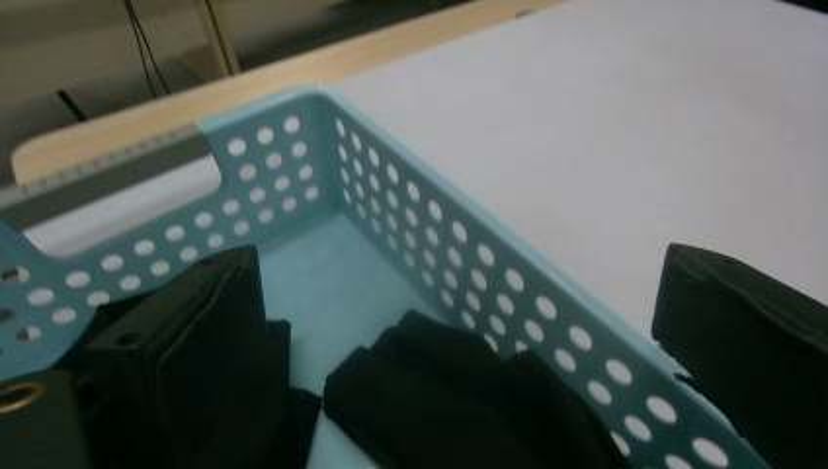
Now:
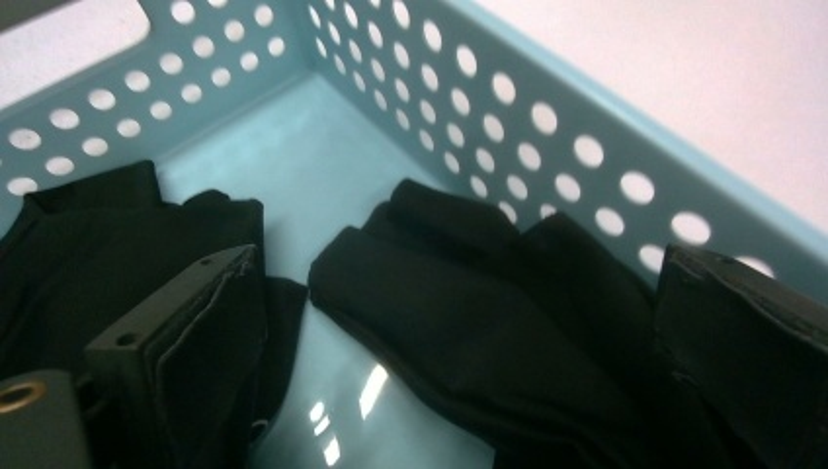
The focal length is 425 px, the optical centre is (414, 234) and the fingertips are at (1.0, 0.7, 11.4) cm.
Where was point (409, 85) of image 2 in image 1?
[416, 237]
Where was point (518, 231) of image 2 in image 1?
[499, 360]
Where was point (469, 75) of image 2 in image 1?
[461, 240]
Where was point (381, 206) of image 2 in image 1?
[388, 330]
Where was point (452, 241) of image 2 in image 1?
[445, 366]
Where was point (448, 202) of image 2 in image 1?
[443, 331]
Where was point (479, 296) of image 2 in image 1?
[465, 415]
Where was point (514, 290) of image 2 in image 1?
[494, 412]
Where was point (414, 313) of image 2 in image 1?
[412, 428]
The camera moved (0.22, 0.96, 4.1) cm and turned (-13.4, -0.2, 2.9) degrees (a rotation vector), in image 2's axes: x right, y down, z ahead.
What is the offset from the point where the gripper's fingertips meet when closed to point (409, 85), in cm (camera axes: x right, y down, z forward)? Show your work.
Match in image 1: (416, 237)
Lens distortion: small
With the camera's turn undone = (416, 237) rotated by (13.4, 0.2, -2.9) degrees = (415, 136)
Parallax in y = 136 - 85 = 51 px
Pixels from centre = 136 - 234 = -98 px
Depth = (focal length * move down - pixels from centre * move ahead) / parallax = (425 * 0.96 - (-98) * 4.1) / 51 = (408 - (-401.8)) / 51 = 809.8 / 51 = 15.9 cm
Right of the camera = (x - centre x) * depth / focal length = (409 - 414) * 15.9 / 425 = -0.2 cm
Down from the camera = (y - centre y) * depth / focal length = (85 - 234) * 15.9 / 425 = -5.6 cm
From the fingertips = (right, down, depth) - fingertips = (-0.2, -5.6, 15.9) - (1.0, 0.7, 11.4) = (-1.2, -6.3, 4.5) cm
Between the fingers? no
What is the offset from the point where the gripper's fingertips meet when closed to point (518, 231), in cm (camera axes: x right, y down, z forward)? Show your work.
Match in image 1: (499, 360)
Lens distortion: small
With the camera's turn undone = (499, 360) rotated by (13.4, 0.2, -2.9) degrees = (501, 253)
Parallax in y = 253 - 231 = 22 px
Pixels from centre = 253 - 234 = 19 px
Depth = (focal length * move down - pixels from centre * move ahead) / parallax = (425 * 0.96 - 19 * 4.1) / 22 = (408 - 77.9) / 22 = 330.1 / 22 = 15.0 cm
Right of the camera = (x - centre x) * depth / focal length = (518 - 414) * 15.0 / 425 = 3.7 cm
Down from the camera = (y - centre y) * depth / focal length = (231 - 234) * 15.0 / 425 = -0.1 cm
From the fingertips = (right, down, depth) - fingertips = (3.7, -0.1, 15.0) - (1.0, 0.7, 11.4) = (2.7, -0.8, 3.6) cm
Between the fingers? no
